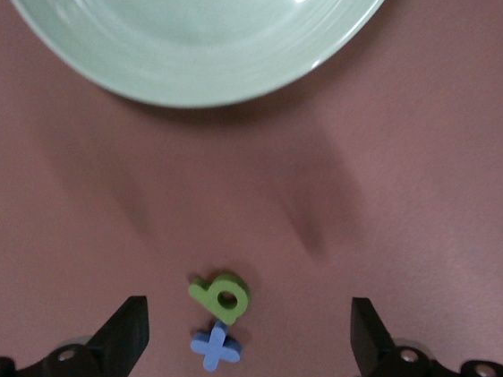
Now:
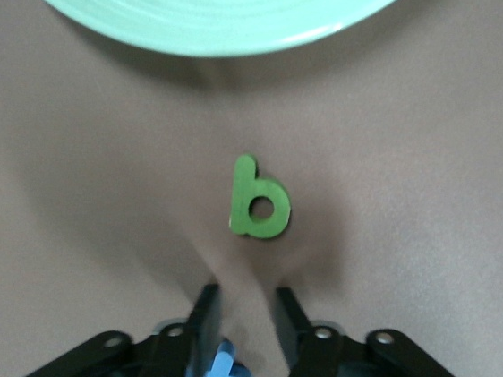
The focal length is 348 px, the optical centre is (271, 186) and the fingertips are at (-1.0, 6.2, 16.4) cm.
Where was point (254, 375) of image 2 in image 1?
[243, 347]
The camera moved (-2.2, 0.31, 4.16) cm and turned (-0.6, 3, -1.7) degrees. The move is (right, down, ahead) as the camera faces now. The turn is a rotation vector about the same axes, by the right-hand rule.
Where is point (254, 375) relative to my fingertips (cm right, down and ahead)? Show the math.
Same point in image 1: (243, 347)
Lens distortion: small
Without the rotation = (243, 347) rotated by (0.6, -3, 1.7) degrees = (220, 342)
Parallax in x = 220 − 254 = -34 px
Pixels from centre = 220 − 271 = -51 px
Depth = (focal length × move right − pixels from centre × move ahead) ÷ parallax = (348 × (-2.2) − (-51) × 4.16) ÷ (-34) = (-765.6 − (-212.16)) ÷ (-34) = -553.44 ÷ (-34) = 16.3 cm
Right of the camera = (x − centre x) × depth ÷ focal length = (254 − 271) × 16.3 ÷ 348 = -0.8 cm
Down from the camera = (y − centre y) × depth ÷ focal length = (375 − 186) × 16.3 ÷ 348 = 8.9 cm
From the fingertips = (right, down, depth) − fingertips = (-0.8, 8.9, 16.3) − (-1.0, 6.2, 16.4) = (0.2, 2.7, -0.1) cm
Would closing now pinch that exact spot? no
